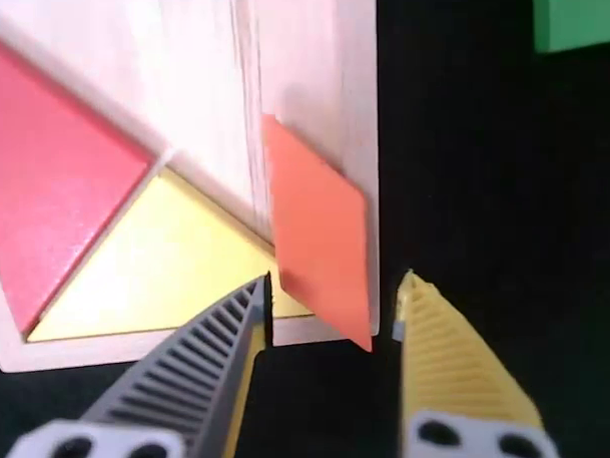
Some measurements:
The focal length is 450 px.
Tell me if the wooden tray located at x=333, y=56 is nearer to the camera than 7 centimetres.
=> Nope
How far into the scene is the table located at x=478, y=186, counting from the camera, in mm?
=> I'd say 139 millimetres.
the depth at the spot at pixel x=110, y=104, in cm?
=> It's roughly 12.4 centimetres from the lens.
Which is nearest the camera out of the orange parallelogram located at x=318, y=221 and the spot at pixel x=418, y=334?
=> Closer: the spot at pixel x=418, y=334
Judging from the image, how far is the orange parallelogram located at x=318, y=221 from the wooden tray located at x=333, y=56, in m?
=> The distance is about 0.045 metres.
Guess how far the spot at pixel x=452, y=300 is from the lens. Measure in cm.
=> The depth is 15.3 centimetres.
